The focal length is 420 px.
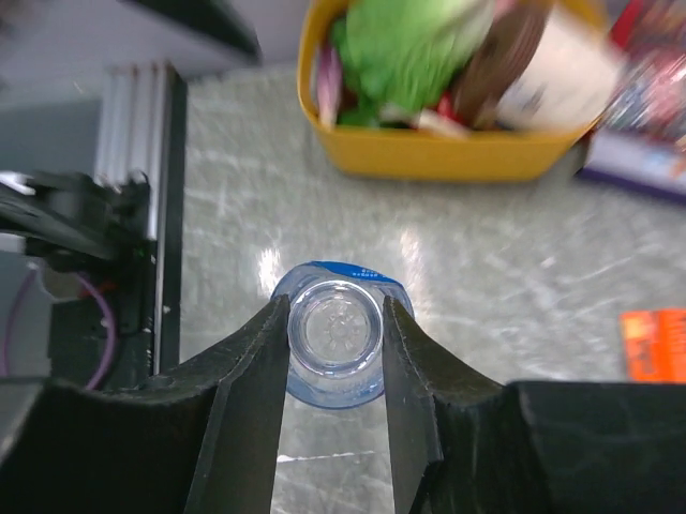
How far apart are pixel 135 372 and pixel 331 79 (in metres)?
0.404

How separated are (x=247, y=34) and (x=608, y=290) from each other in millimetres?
468

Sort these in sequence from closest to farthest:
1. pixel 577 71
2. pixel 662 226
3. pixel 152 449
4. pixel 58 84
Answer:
pixel 152 449, pixel 577 71, pixel 662 226, pixel 58 84

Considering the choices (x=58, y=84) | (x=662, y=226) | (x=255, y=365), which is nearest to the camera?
(x=255, y=365)

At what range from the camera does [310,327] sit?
165 mm

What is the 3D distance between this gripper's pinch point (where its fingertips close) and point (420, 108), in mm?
337

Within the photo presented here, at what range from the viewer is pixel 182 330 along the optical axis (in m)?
0.492

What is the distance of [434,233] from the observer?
1.648 feet

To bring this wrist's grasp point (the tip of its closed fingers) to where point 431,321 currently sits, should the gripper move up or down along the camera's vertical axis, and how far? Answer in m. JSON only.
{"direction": "down", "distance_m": 0.057}

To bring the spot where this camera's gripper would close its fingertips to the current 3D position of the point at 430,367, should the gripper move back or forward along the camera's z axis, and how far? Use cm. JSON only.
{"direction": "back", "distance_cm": 6.6}

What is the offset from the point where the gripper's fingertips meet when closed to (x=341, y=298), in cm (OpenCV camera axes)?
(0.2, -0.1, 1.9)

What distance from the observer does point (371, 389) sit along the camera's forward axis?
16.4 centimetres

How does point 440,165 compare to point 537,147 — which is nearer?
point 537,147

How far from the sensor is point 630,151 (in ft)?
1.549

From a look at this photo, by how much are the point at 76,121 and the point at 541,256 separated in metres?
0.655

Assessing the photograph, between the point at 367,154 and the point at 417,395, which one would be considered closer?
the point at 417,395

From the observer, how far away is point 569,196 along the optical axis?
1.649ft

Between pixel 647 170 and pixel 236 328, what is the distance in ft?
1.629

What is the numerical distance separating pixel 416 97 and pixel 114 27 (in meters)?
0.423

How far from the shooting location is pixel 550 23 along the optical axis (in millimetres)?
368

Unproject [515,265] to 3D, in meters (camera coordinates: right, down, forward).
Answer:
(0.188, 0.012, 0.482)

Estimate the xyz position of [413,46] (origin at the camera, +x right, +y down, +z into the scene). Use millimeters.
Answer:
(60, -200, 403)

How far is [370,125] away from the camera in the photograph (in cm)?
47.3

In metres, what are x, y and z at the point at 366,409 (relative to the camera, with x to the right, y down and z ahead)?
(0.016, 0.165, 0.448)

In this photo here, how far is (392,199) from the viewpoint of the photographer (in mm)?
521

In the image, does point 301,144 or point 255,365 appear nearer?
point 255,365

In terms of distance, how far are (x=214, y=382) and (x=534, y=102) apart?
403 mm
